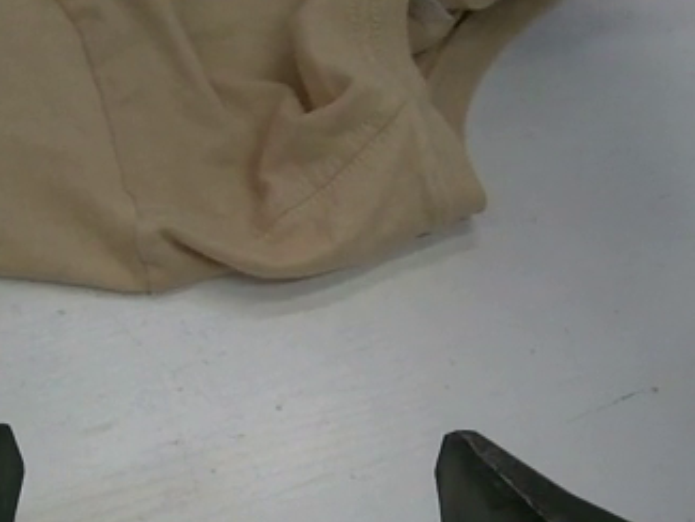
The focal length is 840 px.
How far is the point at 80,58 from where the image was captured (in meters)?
0.333

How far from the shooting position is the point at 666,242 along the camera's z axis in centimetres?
37.9

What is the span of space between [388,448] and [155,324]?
0.094 meters

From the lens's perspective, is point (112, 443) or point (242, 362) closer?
point (112, 443)

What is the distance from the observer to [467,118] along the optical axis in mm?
377

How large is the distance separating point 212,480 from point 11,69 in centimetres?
17.7

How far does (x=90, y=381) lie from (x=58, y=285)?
0.124 feet

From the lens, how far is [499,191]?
364 millimetres

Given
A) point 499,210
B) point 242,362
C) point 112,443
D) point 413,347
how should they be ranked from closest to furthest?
point 112,443
point 242,362
point 413,347
point 499,210

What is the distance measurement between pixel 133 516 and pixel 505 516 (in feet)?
0.601

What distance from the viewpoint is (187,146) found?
328 mm

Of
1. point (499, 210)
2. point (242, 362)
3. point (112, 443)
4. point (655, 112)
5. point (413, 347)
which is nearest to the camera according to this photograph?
point (112, 443)

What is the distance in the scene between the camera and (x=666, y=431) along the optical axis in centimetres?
33.5

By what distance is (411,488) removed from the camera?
29.2 cm

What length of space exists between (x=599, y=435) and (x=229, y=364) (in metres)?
0.144

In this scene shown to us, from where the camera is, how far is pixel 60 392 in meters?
0.270

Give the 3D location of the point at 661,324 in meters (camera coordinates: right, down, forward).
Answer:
(0.128, 0.027, 0.358)

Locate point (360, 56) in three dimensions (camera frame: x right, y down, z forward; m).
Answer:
(0.004, -0.074, 0.319)

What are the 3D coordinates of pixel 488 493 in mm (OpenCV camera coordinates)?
(19, 32, 115)

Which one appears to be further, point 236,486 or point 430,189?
point 430,189

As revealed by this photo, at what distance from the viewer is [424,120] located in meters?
0.321

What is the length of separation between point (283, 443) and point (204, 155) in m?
0.117

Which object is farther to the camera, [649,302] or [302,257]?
[649,302]
